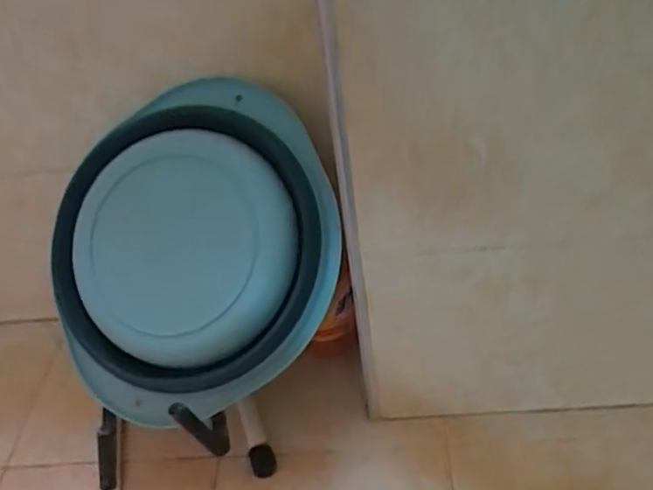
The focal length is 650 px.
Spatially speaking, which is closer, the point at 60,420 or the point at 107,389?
the point at 107,389

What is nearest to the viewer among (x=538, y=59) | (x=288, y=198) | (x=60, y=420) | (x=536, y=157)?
(x=538, y=59)

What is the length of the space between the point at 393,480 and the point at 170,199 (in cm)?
44.6

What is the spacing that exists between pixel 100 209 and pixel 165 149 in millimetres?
107

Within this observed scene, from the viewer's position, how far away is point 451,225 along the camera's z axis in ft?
2.260

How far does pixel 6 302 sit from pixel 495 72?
0.857 metres

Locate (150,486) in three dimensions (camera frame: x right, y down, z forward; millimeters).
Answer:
(-231, 317, 851)

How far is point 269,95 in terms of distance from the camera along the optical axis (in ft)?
2.415

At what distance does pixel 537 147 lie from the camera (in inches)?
24.93

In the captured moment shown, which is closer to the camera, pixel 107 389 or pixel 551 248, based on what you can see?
pixel 551 248

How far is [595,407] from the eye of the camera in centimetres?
84.0

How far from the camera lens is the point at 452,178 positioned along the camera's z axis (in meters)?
0.668

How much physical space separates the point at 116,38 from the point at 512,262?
53.1cm

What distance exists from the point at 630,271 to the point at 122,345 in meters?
0.573

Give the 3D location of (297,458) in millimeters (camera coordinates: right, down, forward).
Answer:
(-37, 276, 834)

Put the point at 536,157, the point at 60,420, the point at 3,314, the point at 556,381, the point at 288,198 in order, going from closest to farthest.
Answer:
the point at 536,157 < the point at 288,198 < the point at 556,381 < the point at 60,420 < the point at 3,314

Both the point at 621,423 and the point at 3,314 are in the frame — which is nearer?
the point at 621,423

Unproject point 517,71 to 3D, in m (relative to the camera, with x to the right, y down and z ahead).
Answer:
(0.176, -0.160, 0.596)

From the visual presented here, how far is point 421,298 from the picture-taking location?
74.8 cm

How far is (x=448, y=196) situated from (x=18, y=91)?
0.607 meters

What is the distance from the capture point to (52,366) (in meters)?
1.020

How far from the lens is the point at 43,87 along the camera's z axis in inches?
34.10

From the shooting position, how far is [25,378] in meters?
1.011
